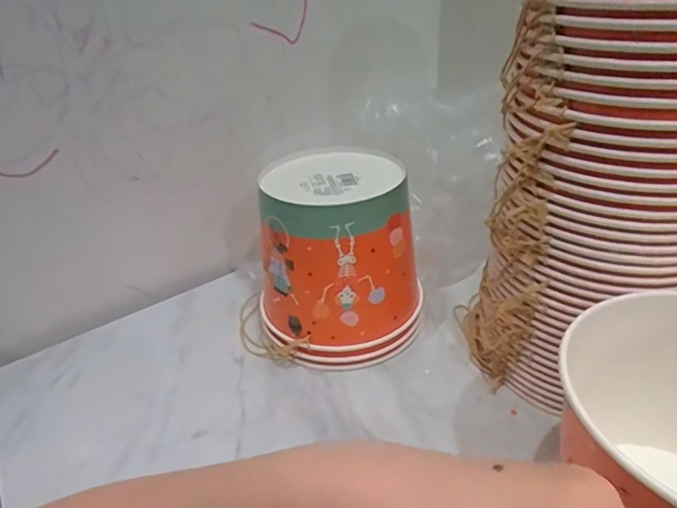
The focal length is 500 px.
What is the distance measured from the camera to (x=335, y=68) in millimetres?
580

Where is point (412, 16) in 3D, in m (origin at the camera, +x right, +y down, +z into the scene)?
(0.090, -0.288, 0.614)

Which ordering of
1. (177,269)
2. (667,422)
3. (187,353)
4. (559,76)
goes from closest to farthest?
(559,76), (667,422), (187,353), (177,269)

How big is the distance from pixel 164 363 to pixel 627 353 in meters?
0.389

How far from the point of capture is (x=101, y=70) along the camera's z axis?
1.483ft

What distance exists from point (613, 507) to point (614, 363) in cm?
18.5

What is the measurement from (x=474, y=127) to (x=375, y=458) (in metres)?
0.433

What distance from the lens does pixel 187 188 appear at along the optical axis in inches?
22.27

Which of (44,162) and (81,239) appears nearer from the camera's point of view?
(44,162)

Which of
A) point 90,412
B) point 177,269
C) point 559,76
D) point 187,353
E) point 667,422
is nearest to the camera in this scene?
point 559,76

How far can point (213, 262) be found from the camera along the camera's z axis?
61.4 centimetres

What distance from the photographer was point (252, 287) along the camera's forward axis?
0.568 meters

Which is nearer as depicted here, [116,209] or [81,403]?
[81,403]

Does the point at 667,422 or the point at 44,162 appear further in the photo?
the point at 44,162

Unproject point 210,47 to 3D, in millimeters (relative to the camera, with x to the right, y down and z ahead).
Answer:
(-119, -192, 468)

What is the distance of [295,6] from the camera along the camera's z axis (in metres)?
0.523

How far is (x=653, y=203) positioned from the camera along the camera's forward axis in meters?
0.329

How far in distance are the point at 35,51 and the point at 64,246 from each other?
0.191 metres

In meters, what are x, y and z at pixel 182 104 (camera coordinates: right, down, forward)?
(-0.157, -0.150, 0.507)

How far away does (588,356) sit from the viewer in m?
0.316

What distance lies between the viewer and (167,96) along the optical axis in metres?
0.497

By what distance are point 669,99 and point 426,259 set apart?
26.5 cm

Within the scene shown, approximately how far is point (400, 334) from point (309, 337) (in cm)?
8.5
